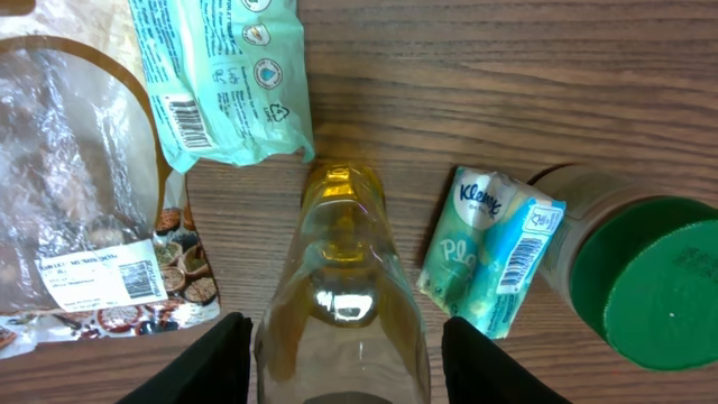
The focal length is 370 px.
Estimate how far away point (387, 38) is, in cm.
17.9
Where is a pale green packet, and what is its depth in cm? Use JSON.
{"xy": [219, 83], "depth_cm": 15.9}
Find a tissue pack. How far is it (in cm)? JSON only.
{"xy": [491, 253], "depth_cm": 16.6}
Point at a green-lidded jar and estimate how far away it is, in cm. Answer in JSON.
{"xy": [650, 279], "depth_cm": 13.0}
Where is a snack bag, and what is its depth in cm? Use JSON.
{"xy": [77, 192], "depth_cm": 16.6}
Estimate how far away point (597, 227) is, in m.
0.147
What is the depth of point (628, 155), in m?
0.202
